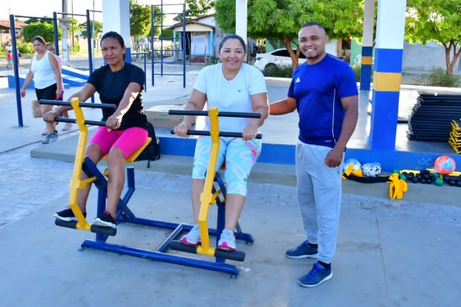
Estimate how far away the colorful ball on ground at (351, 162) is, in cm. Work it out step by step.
Opposite edges: (343, 165), (361, 165)
Physical span ~ 20.2 cm
Span in pixels = 361 - 343 = 18 px
Focal length ~ 460 px
Distance = focal length * physical span / span in pixels = 460 * 20.2 / 18 = 516.2 cm
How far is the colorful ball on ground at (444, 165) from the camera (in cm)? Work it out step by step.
Opposite edges: (433, 165), (456, 165)
Physical span ~ 24.9 cm
Span in pixels = 456 - 433 = 23 px
Distance = focal length * physical span / span in pixels = 460 * 24.9 / 23 = 498.0 cm
